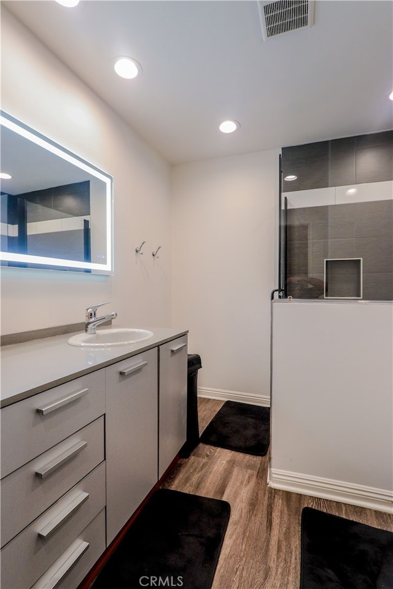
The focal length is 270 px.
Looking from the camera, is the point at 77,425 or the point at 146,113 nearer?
the point at 77,425

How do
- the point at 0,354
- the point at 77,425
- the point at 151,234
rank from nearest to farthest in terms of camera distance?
the point at 77,425 < the point at 0,354 < the point at 151,234

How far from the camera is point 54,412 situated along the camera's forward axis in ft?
2.77

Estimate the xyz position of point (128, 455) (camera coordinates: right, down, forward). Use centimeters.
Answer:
(-30, 72, 121)

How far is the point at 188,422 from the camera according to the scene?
2.01 meters

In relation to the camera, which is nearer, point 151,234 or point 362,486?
point 362,486

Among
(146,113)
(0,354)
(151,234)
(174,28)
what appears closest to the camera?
(0,354)

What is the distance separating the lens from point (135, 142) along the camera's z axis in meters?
2.36

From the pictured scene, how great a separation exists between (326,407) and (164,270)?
1977 mm

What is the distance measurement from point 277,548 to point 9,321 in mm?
1631

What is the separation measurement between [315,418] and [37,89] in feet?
7.75

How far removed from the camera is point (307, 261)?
234 centimetres

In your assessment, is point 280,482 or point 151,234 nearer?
point 280,482

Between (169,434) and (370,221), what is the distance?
2.16 m

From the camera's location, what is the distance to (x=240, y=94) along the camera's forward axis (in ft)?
6.31

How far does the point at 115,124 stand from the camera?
6.84ft

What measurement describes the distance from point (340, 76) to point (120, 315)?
224 cm

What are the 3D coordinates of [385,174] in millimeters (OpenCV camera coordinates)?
(1522, -968, 2195)

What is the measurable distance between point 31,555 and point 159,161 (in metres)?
2.92

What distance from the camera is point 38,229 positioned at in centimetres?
145

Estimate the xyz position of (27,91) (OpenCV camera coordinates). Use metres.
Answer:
(-0.86, -1.04, 1.40)

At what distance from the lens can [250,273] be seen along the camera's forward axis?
2797 mm

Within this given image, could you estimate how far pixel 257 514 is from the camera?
142 cm
